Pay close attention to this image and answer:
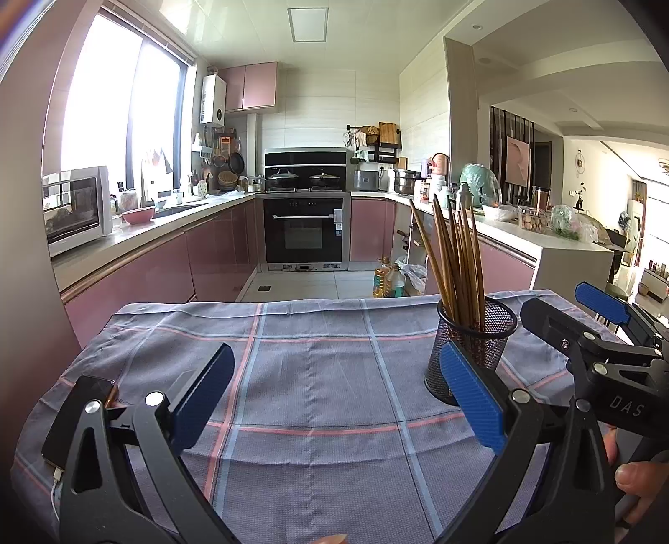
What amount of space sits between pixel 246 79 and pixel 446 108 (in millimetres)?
2033

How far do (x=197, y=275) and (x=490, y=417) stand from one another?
131.1 cm

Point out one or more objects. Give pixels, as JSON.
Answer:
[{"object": "holder", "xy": [481, 331]}, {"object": "phone", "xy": [68, 420]}]

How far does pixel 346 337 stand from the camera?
0.35m

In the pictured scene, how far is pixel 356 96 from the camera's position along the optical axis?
247.9 cm

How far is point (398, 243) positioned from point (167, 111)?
7.800ft

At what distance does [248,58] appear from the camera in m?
1.86

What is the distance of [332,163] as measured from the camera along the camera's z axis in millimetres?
2621

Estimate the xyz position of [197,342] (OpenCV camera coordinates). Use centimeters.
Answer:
(-19.8, 10.1, 31.9)

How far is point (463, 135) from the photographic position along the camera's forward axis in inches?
62.04

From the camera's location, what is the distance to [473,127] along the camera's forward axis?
155.3 centimetres

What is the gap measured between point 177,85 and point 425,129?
2.35m

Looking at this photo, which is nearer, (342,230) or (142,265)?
(142,265)

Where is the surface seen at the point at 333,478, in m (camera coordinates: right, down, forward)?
(-0.002, 0.168, 0.159)

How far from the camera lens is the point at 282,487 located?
14.7 cm

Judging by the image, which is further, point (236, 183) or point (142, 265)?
point (236, 183)

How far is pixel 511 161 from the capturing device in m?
2.80

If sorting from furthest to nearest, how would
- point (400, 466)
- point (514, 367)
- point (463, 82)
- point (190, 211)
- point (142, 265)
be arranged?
1. point (463, 82)
2. point (190, 211)
3. point (142, 265)
4. point (514, 367)
5. point (400, 466)
